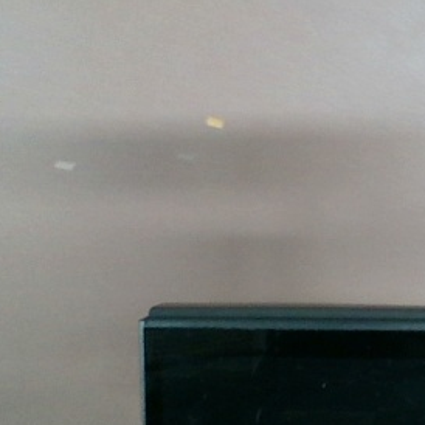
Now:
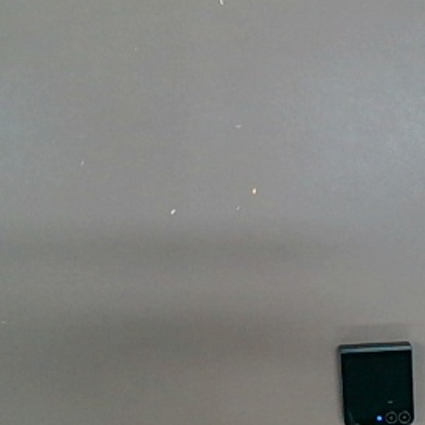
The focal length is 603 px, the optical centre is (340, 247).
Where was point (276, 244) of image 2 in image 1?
[263, 226]
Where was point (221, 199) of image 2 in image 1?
[153, 141]
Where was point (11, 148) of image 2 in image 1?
out of view
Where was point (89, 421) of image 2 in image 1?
out of view
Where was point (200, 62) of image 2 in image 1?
out of view
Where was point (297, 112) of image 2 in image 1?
out of view
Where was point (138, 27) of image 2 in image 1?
out of view
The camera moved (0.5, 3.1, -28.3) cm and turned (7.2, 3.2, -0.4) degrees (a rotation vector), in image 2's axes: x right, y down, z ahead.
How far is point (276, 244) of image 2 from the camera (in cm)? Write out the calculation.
Match in image 1: (263, 226)
Lens distortion: small
With the camera's turn undone = (263, 226) rotated by (-7.2, -3.2, 0.4) degrees = (228, 301)
Parallax in y = 301 - 244 = 57 px
Pixels from centre = 301 - 247 = 54 px
Depth = (focal length * move down - pixels from centre * move ahead) / parallax = (603 * 3.1 - 54 * (-28.3)) / 57 = (1869.3 - (-1528.2)) / 57 = 3397.5 / 57 = 59.6 cm
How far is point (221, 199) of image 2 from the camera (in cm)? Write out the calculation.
Match in image 1: (153, 141)
Lens distortion: small
With the camera's turn undone = (153, 141) rotated by (-7.2, -3.2, 0.4) degrees = (119, 215)
Parallax in x = 119 - 221 = -102 px
Pixels from centre = 119 - 340 = -221 px
Depth = (focal length * move right - pixels from centre * move ahead) / parallax = (603 * 0.5 - (-221) * (-28.3)) / (-102) = (301.5 - 6254.3) / (-102) = -5952.8 / (-102) = 58.4 cm
